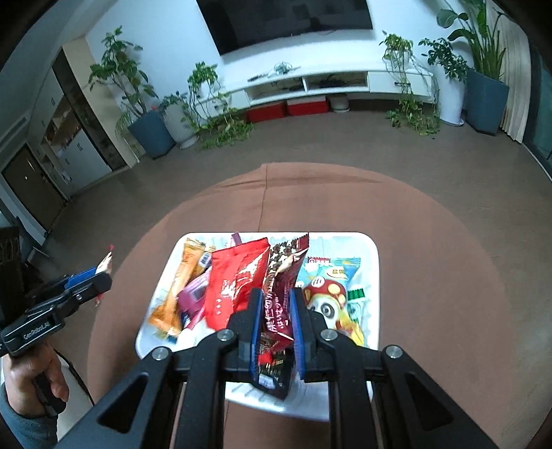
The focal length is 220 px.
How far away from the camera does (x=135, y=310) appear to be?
10.61 inches

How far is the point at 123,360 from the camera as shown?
0.699ft

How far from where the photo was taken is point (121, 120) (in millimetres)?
1776

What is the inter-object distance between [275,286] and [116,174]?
3312 mm

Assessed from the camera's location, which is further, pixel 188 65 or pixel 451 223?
pixel 188 65

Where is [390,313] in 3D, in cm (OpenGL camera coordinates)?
(11.8, -8.9, -18.4)

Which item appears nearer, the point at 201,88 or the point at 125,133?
the point at 201,88

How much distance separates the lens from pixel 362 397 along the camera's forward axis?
4.3cm

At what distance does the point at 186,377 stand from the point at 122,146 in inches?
114.13

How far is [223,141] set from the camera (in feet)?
5.61

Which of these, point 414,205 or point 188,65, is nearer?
point 414,205

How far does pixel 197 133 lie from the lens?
6.190 ft

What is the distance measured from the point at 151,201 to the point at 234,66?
135.5cm

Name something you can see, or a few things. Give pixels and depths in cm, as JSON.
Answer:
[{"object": "dark maroon snack packet", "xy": [280, 298], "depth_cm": 11.6}, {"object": "white TV cabinet", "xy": [310, 84], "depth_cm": 144.8}, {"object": "round brown table", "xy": [432, 249], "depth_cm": 21.2}, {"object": "tray", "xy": [371, 277], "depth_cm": 19.3}, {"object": "big red bag", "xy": [233, 281], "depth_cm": 17.8}, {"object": "orange packet", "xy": [176, 288], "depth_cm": 20.7}]

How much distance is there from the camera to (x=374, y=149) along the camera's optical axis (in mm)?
1135

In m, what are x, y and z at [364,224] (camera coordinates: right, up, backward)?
(0.117, 0.001, -0.266)

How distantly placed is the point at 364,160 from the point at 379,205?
0.94 meters

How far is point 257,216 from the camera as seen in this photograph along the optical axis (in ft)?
1.08
